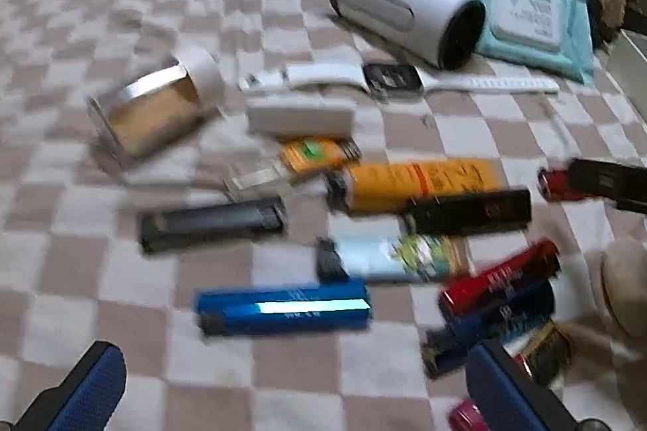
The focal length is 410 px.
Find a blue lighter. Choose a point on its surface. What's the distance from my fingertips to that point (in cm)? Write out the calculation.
Where the fingertips would meet: at (292, 334), depth ≈ 13.1 cm
Blue lighter: at (335, 305), depth ≈ 18.2 cm
Ahead = object depth - fingertip depth = 18.2 - 13.1 = 5.1 cm
Right of the fingertips ≈ 1.9 cm
Down from the fingertips ≈ 0.0 cm
Straight-line distance = √(ahead² + right² + down²) = √(5.1² + 1.9² + 0.0²) = 5.4 cm
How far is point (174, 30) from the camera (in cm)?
32.8
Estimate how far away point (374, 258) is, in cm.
19.8
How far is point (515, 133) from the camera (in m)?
0.256
